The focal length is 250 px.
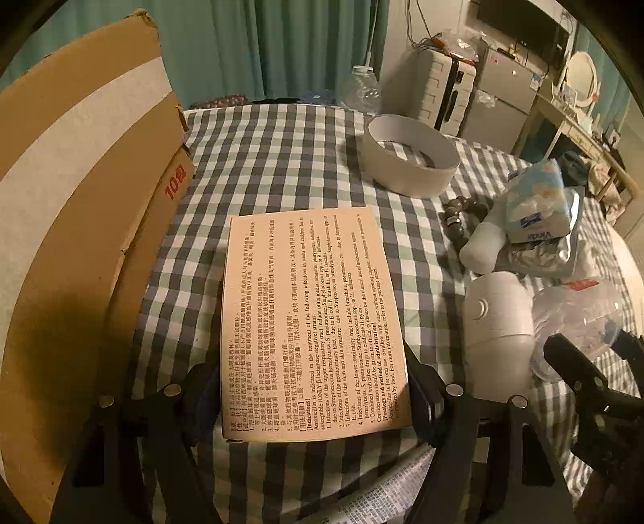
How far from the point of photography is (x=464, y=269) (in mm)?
137

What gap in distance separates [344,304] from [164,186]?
0.435 ft

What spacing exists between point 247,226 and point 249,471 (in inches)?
4.63

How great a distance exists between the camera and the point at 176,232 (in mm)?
149

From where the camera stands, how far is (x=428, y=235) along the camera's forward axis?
0.148m

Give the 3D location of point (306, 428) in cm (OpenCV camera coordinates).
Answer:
(-0.2, 5.3, 7.4)

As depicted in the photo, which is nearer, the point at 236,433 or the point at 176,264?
the point at 236,433

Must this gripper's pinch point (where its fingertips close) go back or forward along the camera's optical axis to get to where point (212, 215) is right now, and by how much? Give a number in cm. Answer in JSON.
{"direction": "forward", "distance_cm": 2.4}

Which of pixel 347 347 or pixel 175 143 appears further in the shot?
pixel 175 143

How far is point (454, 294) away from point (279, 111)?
0.219 m

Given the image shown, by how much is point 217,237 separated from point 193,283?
0.109ft

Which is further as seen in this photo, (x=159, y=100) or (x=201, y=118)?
(x=201, y=118)

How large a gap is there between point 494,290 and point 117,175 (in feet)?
0.623

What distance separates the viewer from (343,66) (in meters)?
1.195

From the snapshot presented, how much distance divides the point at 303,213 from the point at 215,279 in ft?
0.206

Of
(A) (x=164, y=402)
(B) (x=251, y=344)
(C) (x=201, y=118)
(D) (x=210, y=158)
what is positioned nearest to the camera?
(A) (x=164, y=402)

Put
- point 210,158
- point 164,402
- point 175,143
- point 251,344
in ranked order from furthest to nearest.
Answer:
point 210,158
point 175,143
point 251,344
point 164,402

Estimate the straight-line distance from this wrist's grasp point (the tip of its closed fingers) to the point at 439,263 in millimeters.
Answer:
89

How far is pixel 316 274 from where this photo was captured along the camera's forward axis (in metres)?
0.099

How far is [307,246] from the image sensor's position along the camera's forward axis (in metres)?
0.105

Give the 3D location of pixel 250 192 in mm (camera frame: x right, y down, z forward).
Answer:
(-44, -59, 163)

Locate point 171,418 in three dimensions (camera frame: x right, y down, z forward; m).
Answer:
(-0.044, 0.044, 0.058)

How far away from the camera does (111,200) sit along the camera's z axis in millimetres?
82

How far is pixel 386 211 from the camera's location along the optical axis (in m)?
0.155

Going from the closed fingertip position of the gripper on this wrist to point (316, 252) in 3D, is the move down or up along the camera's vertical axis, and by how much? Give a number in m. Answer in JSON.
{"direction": "up", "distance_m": 0.045}

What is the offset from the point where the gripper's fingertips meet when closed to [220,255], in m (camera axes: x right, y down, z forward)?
(-0.055, -0.047, 0.010)

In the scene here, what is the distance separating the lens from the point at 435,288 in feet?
0.428
